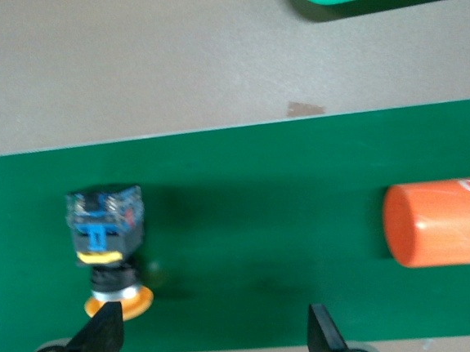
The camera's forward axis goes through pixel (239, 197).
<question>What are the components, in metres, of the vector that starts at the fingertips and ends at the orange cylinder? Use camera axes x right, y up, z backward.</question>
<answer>(0.114, 0.045, 0.004)</answer>
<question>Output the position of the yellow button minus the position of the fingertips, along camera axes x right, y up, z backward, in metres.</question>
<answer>(-0.064, 0.027, -0.007)</answer>
